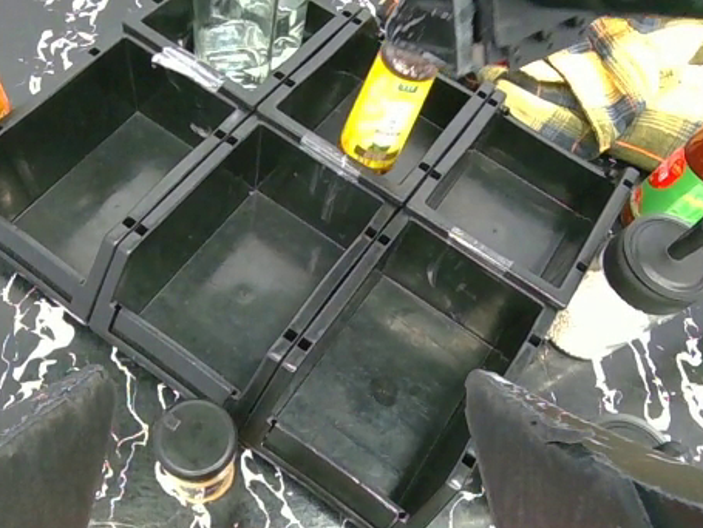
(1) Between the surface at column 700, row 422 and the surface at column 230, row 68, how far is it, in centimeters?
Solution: Approx. 44.4 centimeters
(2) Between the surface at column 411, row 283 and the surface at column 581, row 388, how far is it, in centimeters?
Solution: Approx. 14.8 centimeters
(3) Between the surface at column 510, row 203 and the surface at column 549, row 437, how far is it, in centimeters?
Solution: Approx. 43.2 centimeters
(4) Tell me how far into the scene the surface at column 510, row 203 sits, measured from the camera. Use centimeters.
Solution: Approx. 51.8 centimeters
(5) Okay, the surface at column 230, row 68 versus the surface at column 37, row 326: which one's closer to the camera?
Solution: The surface at column 37, row 326
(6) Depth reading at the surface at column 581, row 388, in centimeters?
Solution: Approx. 45.3 centimeters
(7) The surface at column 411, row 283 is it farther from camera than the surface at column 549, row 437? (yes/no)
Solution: Yes
